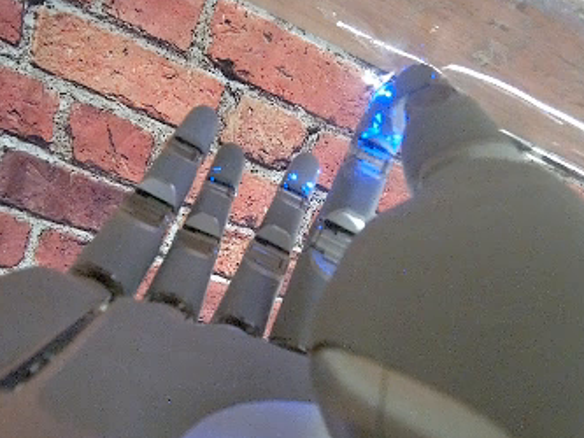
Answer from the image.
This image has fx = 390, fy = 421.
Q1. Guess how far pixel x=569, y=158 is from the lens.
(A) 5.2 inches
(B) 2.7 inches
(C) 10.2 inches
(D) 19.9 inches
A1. D

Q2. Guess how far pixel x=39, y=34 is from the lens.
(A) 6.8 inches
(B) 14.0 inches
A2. B

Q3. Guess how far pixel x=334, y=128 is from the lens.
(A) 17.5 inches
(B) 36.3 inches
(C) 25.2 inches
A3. A

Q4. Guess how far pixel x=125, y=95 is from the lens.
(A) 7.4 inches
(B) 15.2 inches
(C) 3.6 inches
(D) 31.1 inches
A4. B

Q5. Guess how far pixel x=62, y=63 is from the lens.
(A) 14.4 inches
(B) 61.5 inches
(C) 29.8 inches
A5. A

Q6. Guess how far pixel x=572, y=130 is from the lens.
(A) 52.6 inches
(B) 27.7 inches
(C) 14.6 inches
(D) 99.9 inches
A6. C

